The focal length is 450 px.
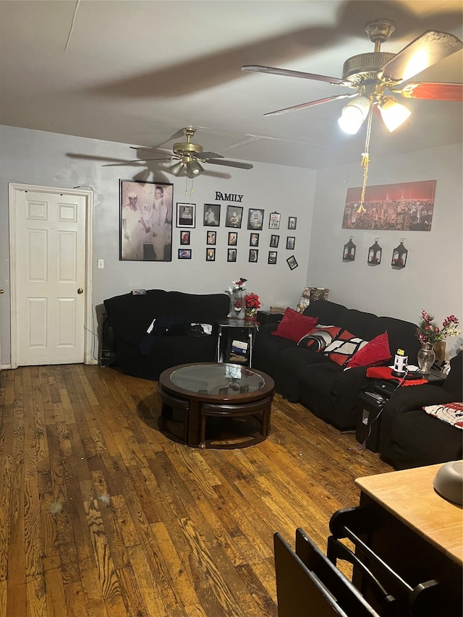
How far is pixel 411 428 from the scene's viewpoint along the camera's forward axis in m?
3.15

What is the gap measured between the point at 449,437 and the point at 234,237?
377 centimetres

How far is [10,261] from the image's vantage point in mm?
4883

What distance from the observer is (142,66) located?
8.61 feet

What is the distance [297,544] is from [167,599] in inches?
42.3

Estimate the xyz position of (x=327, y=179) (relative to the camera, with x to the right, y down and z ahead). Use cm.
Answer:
(127, -172, 595)

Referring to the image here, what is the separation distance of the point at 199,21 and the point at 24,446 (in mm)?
3040

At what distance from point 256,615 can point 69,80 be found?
3.24 m

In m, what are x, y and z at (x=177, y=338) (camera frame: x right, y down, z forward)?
(-0.60, 0.34, 4.99)

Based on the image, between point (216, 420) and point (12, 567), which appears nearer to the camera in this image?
point (12, 567)

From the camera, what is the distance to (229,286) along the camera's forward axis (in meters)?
6.05

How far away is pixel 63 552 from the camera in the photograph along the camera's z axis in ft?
7.57

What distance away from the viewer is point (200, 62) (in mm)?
2514

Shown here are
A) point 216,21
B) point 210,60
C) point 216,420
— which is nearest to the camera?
point 216,21

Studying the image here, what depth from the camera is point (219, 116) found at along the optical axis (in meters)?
3.59

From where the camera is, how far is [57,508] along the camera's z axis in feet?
8.75

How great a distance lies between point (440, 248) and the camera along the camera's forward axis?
4250mm

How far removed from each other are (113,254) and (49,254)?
0.71 m

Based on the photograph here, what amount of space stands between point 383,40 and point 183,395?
2568mm

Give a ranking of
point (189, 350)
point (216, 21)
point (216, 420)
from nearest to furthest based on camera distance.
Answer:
point (216, 21) → point (216, 420) → point (189, 350)

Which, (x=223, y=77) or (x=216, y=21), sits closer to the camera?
(x=216, y=21)

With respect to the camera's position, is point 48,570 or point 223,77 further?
point 223,77

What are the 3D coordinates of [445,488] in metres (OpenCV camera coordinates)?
(0.70, 0.59, 1.46)
